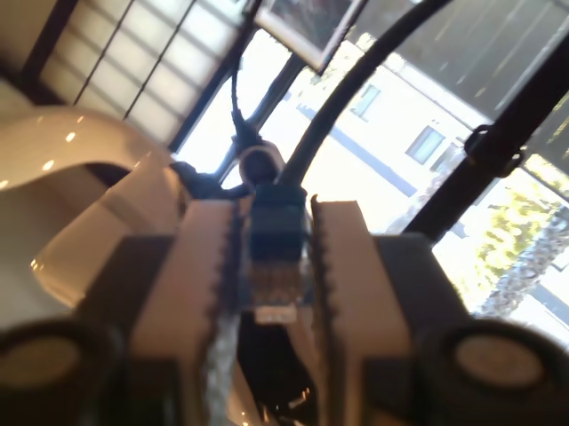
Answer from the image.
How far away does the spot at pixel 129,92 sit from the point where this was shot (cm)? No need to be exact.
292 centimetres.

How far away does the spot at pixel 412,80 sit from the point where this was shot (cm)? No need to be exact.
287 centimetres.

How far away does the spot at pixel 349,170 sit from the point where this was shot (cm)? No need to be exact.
305 centimetres.

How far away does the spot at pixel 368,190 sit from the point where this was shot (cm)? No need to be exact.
302 centimetres.

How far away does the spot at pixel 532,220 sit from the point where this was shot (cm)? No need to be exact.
275 centimetres.

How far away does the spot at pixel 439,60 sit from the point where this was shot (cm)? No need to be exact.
281 centimetres.

